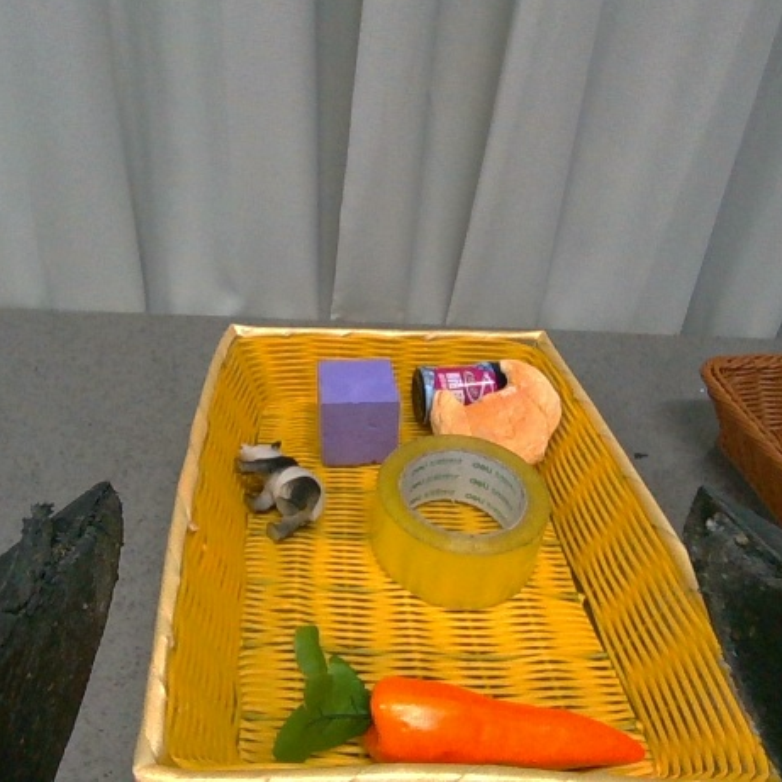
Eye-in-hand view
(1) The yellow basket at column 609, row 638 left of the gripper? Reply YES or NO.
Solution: NO.
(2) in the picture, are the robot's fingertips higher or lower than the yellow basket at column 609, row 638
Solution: Higher.
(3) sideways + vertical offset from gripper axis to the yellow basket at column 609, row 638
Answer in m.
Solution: Right: 0.152 m and down: 0.262 m.
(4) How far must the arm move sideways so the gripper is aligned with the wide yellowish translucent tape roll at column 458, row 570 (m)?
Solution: Right: 0.063 m.
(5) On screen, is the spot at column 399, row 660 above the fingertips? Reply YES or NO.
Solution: NO.
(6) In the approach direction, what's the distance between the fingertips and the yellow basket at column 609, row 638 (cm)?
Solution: 19.0 cm.
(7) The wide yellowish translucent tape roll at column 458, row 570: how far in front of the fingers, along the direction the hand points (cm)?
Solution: 21.1 cm.
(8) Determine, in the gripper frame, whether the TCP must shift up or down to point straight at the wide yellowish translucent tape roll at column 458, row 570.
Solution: Down.
